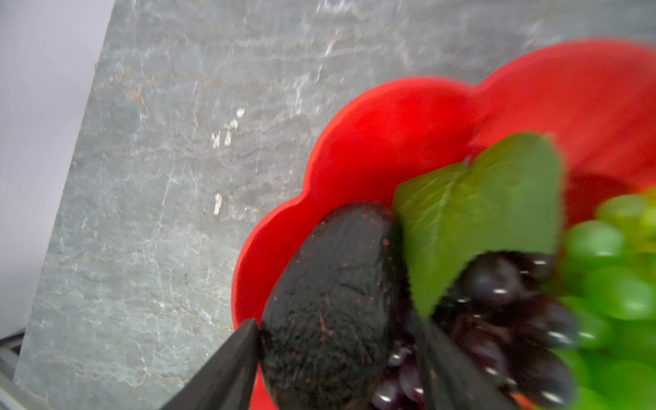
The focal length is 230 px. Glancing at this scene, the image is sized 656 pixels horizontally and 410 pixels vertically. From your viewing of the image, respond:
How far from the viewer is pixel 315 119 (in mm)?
167

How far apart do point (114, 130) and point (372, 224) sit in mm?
252

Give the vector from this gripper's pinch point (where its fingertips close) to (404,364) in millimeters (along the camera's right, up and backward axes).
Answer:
(36, -23, -18)

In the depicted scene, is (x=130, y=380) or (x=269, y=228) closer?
(x=269, y=228)

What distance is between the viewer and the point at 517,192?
0.257ft

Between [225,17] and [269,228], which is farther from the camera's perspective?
[225,17]

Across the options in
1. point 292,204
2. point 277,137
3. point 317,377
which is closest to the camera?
point 317,377

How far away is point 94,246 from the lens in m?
0.209

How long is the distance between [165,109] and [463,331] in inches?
9.98

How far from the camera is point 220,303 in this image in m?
0.178

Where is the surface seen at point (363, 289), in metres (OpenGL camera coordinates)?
(0.012, -0.030, -0.086)

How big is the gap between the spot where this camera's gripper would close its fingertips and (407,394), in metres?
0.052

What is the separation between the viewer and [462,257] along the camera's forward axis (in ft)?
0.251

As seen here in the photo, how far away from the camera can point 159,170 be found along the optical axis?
0.643 feet

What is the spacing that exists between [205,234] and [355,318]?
0.490ft

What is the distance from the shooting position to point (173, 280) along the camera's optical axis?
18.8 cm

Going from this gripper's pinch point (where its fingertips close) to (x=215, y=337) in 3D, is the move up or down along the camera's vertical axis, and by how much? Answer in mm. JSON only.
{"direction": "down", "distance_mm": 47}

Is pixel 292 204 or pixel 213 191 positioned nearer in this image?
pixel 292 204

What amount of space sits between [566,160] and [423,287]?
0.099 m

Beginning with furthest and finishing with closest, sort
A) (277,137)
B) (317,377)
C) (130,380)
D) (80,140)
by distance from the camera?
(80,140) → (130,380) → (277,137) → (317,377)

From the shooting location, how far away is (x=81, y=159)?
0.217 m

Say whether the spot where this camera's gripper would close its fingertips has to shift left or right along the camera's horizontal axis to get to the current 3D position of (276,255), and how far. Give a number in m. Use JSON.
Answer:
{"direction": "left", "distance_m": 0.029}

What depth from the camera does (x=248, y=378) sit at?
8.4 centimetres

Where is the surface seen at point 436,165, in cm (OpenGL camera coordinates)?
(5.8, 1.9, -12.7)

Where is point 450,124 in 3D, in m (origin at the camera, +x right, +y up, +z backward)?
(0.057, 0.035, -0.110)

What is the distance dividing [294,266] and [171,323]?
0.160 m

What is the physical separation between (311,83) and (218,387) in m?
0.167
